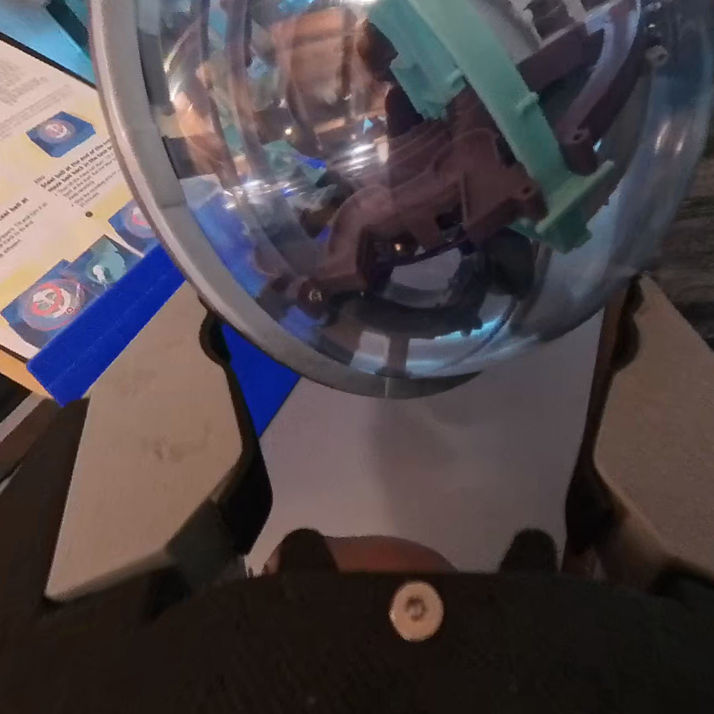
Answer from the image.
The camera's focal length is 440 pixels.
- camera depth of the point at x=326, y=79: 7.5 cm
- distance from camera to the point at x=322, y=321: 9.3 cm
- point-to-point distance the point at x=326, y=79–the point at x=514, y=285: 5.3 cm
